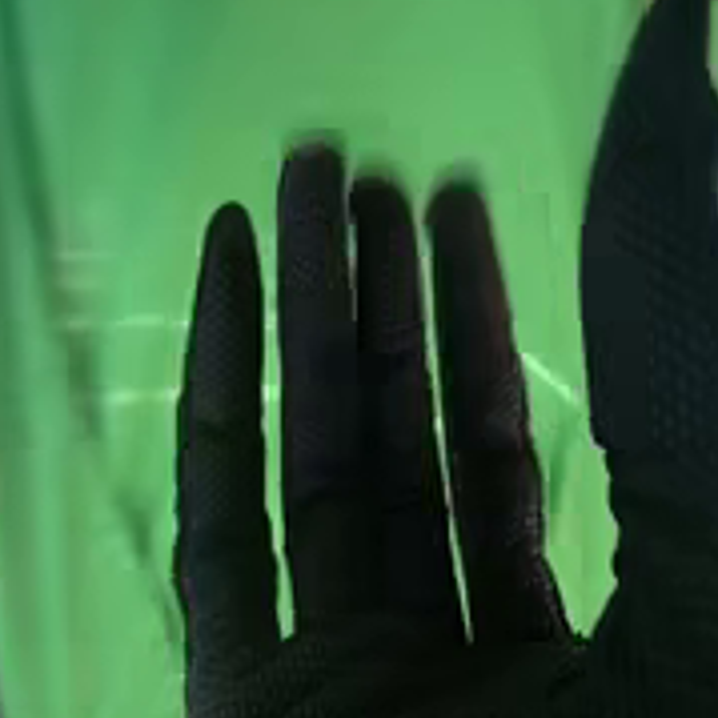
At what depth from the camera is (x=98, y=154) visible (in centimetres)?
104.8

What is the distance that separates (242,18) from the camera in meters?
1.042

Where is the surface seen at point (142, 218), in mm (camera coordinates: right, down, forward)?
(-496, -181, 1087)

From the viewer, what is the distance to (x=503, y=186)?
1081mm

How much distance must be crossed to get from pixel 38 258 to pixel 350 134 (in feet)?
2.335

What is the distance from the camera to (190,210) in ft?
3.619

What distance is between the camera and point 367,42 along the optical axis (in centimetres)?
104.3

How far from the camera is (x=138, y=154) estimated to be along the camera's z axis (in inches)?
41.87

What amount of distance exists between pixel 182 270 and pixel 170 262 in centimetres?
2.8

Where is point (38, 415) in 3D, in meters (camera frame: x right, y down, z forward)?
(-0.744, 0.075, 1.106)

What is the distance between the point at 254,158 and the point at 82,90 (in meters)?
0.360

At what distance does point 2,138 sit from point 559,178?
4.044ft

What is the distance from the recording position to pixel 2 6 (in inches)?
38.11

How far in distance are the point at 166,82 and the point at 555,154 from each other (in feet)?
2.962

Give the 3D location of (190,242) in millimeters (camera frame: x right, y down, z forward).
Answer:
(-398, -155, 1114)

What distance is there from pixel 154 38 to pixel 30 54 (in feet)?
0.785

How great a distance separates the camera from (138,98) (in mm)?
1045

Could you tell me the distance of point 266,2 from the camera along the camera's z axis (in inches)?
40.80
